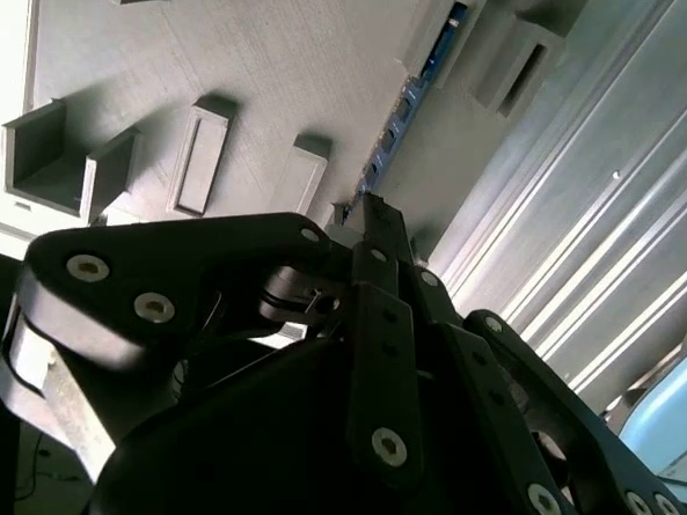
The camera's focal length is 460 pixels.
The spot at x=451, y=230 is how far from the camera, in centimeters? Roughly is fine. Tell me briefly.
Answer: From where the picture was taken, the spot at x=451, y=230 is about 25 cm away.
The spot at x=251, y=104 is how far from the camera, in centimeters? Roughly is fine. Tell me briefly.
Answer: From where the picture was taken, the spot at x=251, y=104 is about 21 cm away.
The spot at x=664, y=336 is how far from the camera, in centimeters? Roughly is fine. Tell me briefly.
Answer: From where the picture was taken, the spot at x=664, y=336 is about 29 cm away.
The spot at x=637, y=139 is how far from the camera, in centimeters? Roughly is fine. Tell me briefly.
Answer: From where the picture was taken, the spot at x=637, y=139 is about 22 cm away.
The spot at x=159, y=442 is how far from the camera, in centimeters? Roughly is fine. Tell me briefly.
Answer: From where the picture was taken, the spot at x=159, y=442 is about 6 cm away.
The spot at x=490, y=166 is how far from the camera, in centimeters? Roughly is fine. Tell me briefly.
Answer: From where the picture was taken, the spot at x=490, y=166 is about 23 cm away.
